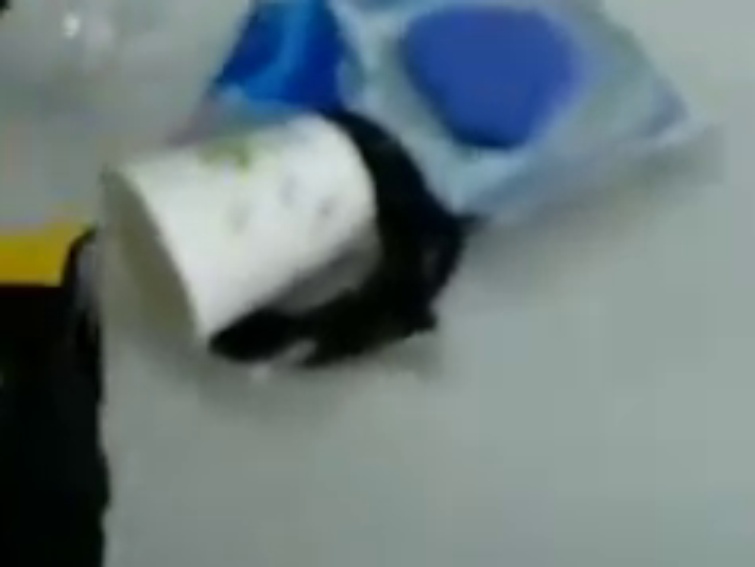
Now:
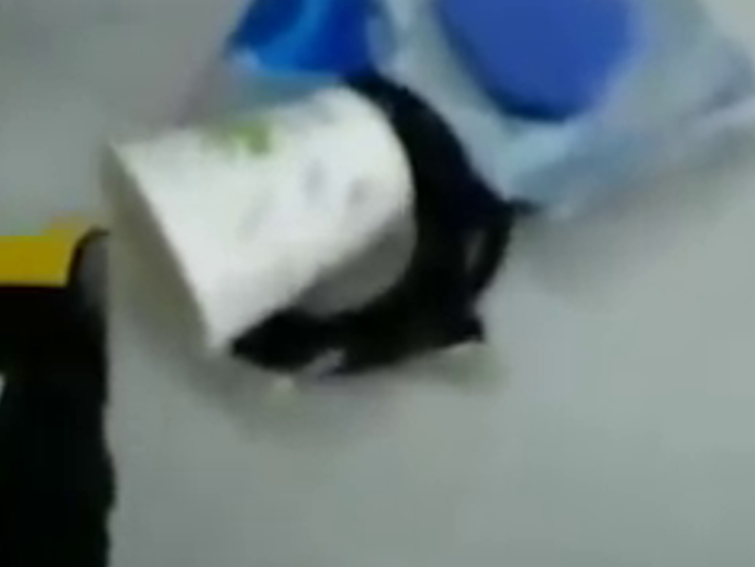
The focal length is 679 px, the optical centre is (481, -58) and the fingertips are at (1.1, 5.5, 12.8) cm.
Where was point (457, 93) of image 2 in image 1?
[416, 125]
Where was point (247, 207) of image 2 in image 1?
[233, 216]
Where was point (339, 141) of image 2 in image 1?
[312, 163]
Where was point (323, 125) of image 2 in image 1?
[298, 149]
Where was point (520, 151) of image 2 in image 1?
[471, 173]
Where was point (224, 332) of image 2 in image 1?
[210, 326]
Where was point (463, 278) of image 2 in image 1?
[422, 281]
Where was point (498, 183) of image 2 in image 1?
[450, 200]
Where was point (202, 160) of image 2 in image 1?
[194, 173]
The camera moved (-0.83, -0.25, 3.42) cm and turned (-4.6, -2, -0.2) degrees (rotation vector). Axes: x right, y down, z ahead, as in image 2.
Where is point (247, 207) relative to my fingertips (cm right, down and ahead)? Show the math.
Match in image 1: (233, 216)
Lens distortion: too large to triangulate
Estimated depth ~ 16.2 cm
Right of the camera ~ -6.2 cm
Down from the camera ~ 7.0 cm
From the fingertips = (right, down, depth) - fingertips = (-6.2, 7.0, 16.2) - (1.1, 5.5, 12.8) = (-7.3, 1.5, 3.4) cm
Between the fingers? no
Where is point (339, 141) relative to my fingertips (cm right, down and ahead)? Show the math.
Match in image 1: (312, 163)
Lens distortion: too large to triangulate
Estimated depth ~ 19.3 cm
Right of the camera ~ -4.2 cm
Down from the camera ~ 5.9 cm
From the fingertips = (right, down, depth) - fingertips = (-4.2, 5.9, 19.3) - (1.1, 5.5, 12.8) = (-5.3, 0.4, 6.5) cm
Between the fingers? no
